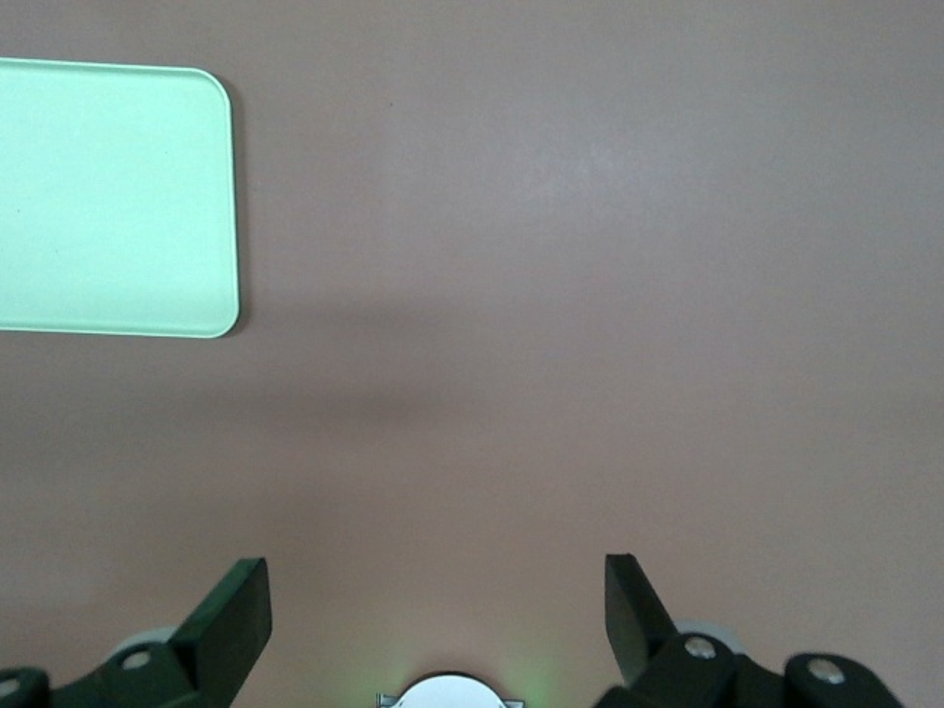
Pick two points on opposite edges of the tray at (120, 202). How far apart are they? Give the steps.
Physical size ≈ 26.8 cm
Edge pixels: (119, 65), (119, 334)
Size in pixels = 334 - 65 = 269 px
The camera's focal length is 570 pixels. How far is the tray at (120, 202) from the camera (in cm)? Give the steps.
Distance from the camera = focal length · physical size / size in pixels = 570 · 26.8 / 269 = 56.8 cm
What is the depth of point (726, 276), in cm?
59.9
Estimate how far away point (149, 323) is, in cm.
60.6
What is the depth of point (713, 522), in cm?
66.2
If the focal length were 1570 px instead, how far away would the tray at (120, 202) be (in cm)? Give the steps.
Distance from the camera = focal length · physical size / size in pixels = 1570 · 26.8 / 269 = 156.4 cm
